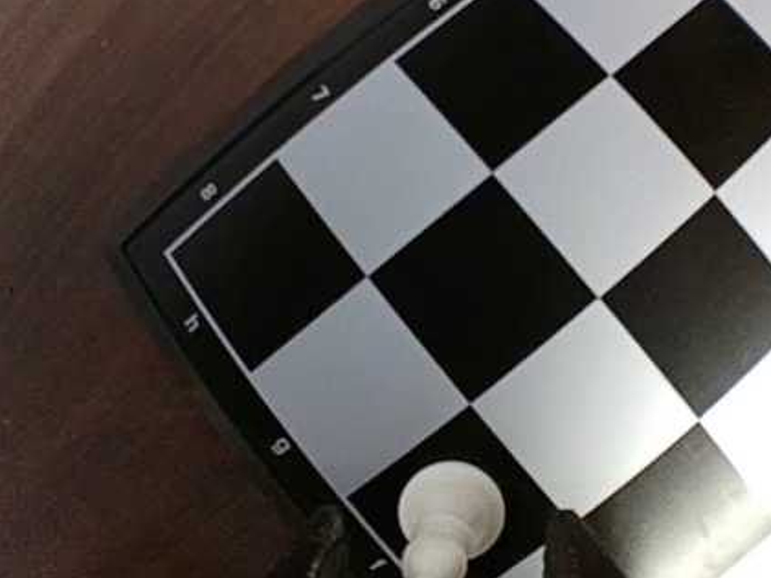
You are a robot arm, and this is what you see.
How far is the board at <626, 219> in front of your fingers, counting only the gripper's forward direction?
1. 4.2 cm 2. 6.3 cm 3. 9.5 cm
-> 1. 4.2 cm
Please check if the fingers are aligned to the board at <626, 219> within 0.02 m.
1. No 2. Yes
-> 1. No
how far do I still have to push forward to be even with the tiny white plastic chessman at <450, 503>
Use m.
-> 0.008 m.
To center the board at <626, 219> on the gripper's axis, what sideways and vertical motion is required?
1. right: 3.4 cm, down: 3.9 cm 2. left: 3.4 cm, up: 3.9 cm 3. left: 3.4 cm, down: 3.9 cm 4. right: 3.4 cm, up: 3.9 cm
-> 4. right: 3.4 cm, up: 3.9 cm
